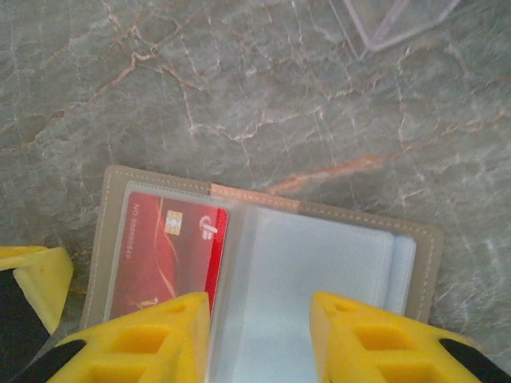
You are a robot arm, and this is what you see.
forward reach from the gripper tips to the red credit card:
5.4 cm
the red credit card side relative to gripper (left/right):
left
